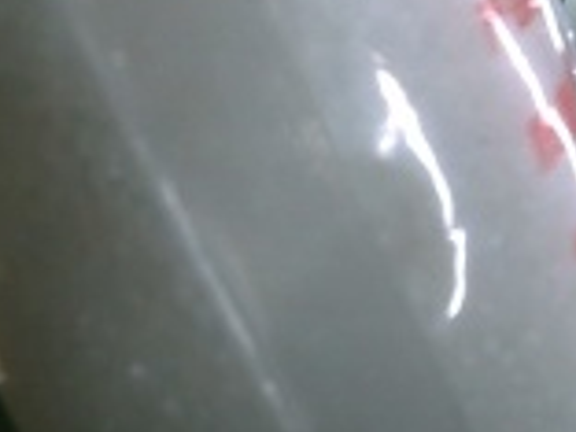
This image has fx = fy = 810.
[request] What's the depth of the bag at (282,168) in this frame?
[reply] approximately 55 millimeters
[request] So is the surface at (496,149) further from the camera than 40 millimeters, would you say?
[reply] yes
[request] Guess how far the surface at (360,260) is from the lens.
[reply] approximately 57 millimeters
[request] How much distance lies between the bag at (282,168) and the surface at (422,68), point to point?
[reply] approximately 12 millimeters
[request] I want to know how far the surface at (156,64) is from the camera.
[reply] approximately 53 millimeters
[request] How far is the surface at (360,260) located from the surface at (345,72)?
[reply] approximately 13 millimeters
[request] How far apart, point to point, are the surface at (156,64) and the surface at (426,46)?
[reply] approximately 19 millimeters
